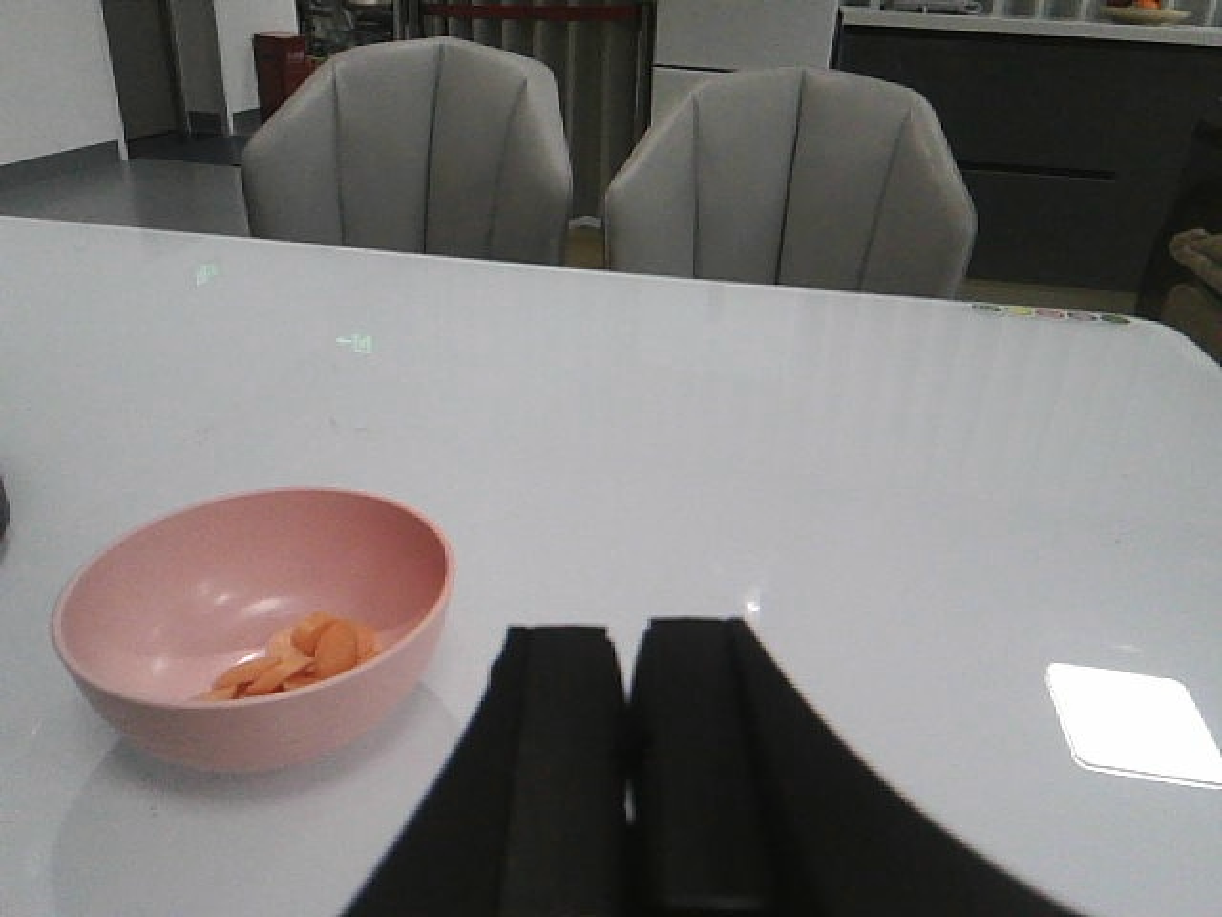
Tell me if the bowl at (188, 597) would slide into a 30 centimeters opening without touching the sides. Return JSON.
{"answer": true}

